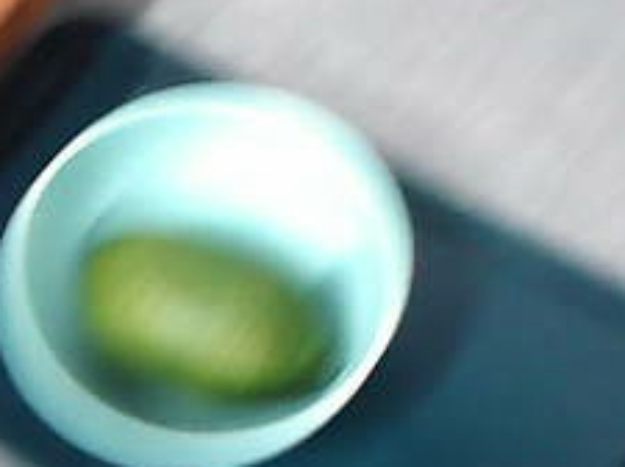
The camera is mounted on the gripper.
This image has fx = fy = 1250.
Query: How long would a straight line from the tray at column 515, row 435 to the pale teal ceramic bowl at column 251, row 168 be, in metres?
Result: 0.120 m.
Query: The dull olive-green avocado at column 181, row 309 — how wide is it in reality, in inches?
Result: 1.7 in.
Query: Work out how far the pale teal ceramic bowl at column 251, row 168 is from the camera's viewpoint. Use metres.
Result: 0.405 m.
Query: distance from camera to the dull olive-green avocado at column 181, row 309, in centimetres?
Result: 37.0 cm.
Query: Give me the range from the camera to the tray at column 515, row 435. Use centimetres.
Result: 39.9 cm.
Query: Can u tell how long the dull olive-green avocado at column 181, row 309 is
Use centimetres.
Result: 7.8 cm.
